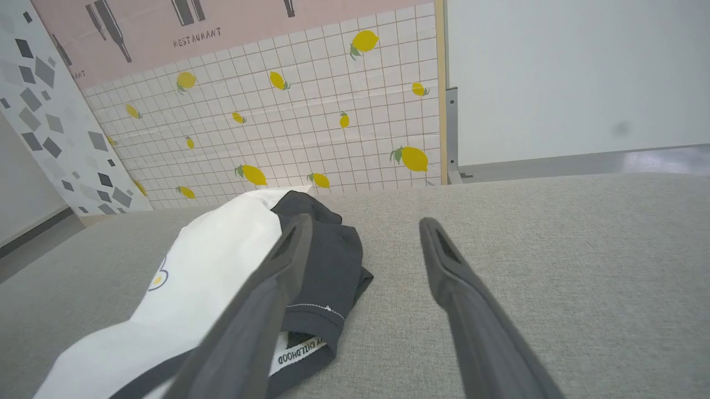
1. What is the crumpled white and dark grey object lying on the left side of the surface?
It appears to be a piece of fabric, probably a garment.
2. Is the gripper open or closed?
The gripper is open.
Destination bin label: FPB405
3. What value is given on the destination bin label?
FPB405
4. Work out how far pixel [64, 173] is from the camera's viewpoint. (Unit: cm) Digits only.
119.6
5. I need to know if the spot near [211, 283] is closer than 35 centimetres to the camera.
Yes
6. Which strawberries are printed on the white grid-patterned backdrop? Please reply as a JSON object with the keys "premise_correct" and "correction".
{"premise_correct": false, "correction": "The fruits printed on the grid-patterned backdrop are yellow lemons, not strawberries."}
7. How far are the spot near [211, 283] and pixel [591, 218] from each other? (Unit: cm) Digits only.
36.6
